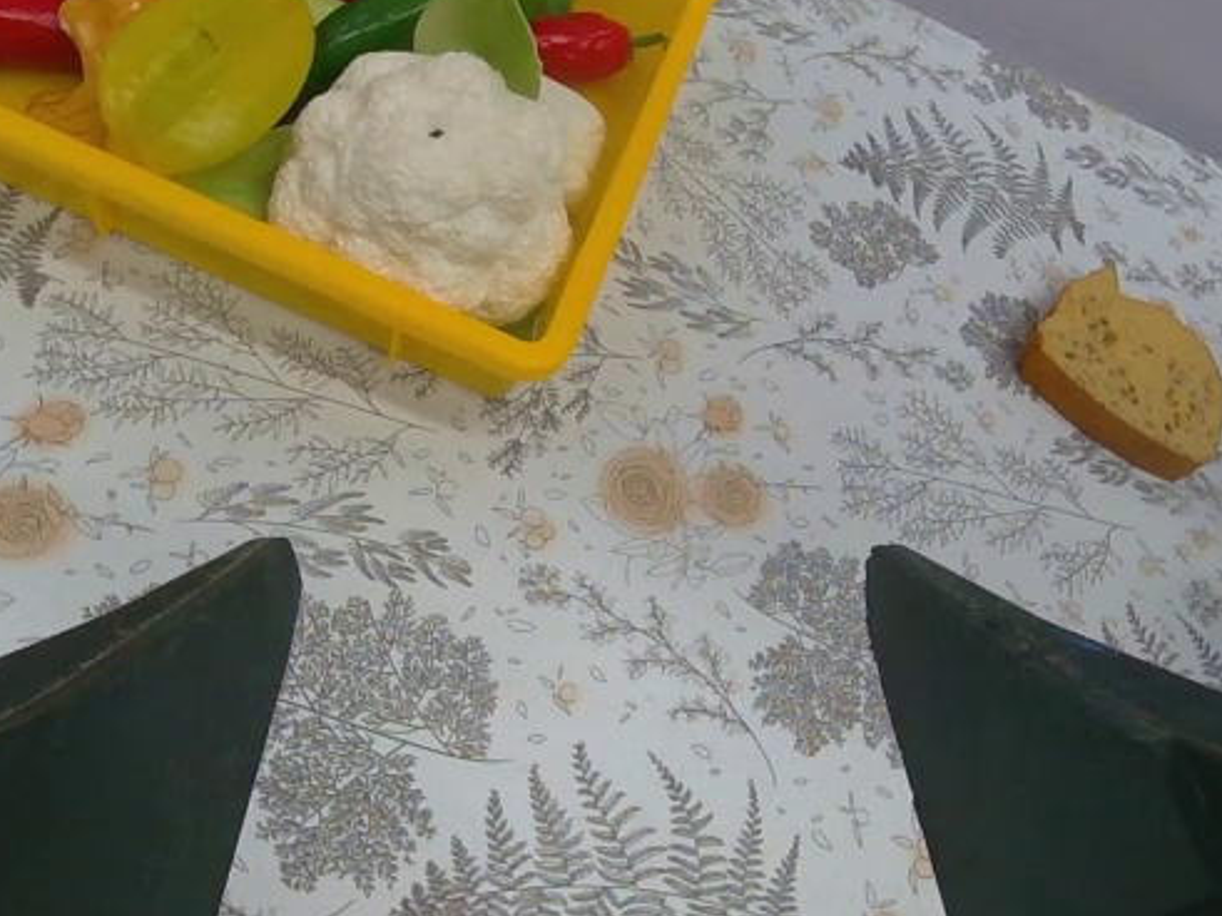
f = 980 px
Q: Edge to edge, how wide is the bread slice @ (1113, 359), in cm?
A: 11.0
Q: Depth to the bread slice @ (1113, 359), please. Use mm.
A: 493
